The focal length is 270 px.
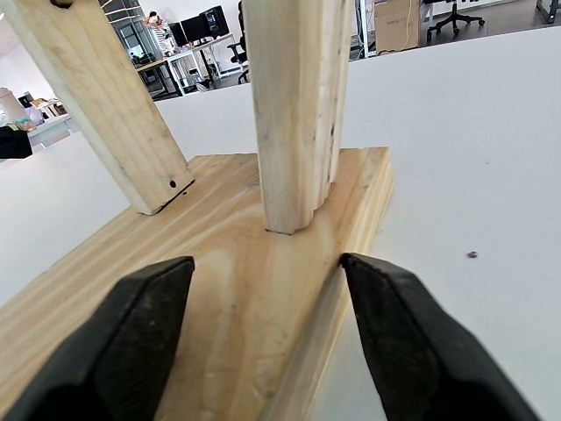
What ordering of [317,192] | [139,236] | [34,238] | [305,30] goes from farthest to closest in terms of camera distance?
[34,238]
[139,236]
[317,192]
[305,30]

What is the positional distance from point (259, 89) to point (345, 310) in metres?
0.086

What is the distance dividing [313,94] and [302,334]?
79 mm

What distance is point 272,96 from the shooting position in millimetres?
88

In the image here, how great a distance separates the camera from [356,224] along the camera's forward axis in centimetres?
11.3

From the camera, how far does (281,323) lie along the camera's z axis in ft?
0.285

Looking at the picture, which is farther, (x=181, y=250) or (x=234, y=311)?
(x=181, y=250)

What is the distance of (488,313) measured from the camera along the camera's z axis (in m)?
0.100

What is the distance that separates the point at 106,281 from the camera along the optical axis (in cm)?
13.5

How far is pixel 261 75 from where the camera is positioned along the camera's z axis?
0.283 ft

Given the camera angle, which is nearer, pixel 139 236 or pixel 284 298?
pixel 284 298

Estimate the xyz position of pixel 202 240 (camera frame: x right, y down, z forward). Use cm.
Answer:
(-3.7, 0.4, 13.3)

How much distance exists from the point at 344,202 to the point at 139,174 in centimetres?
12.4

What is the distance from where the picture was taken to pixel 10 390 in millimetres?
104

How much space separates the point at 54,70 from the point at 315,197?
0.140m

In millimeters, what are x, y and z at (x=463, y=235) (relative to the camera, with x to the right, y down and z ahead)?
(89, 1, 127)

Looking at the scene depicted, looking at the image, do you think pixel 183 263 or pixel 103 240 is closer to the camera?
pixel 183 263

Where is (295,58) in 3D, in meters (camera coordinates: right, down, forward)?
(0.006, -0.054, 0.083)

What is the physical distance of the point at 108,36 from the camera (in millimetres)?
142

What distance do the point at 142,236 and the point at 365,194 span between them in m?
0.127

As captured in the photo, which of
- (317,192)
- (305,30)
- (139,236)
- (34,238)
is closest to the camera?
(305,30)

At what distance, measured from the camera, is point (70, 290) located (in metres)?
0.140

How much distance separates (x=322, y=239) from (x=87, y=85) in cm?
14.5
